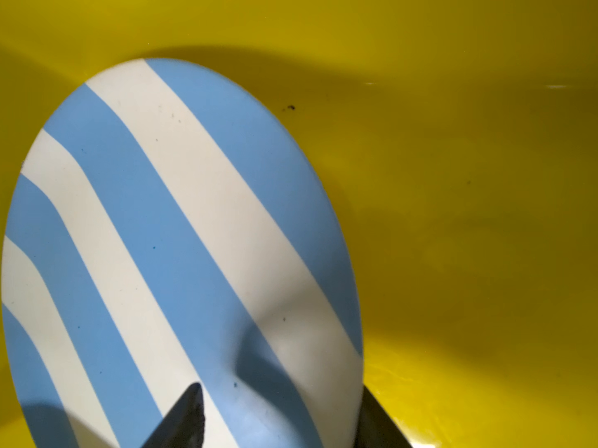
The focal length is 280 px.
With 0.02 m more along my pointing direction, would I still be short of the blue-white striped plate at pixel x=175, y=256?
yes
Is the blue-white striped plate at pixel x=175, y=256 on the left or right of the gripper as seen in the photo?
left
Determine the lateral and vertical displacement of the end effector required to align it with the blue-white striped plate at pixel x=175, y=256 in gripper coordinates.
0.040 m left; 0.031 m up
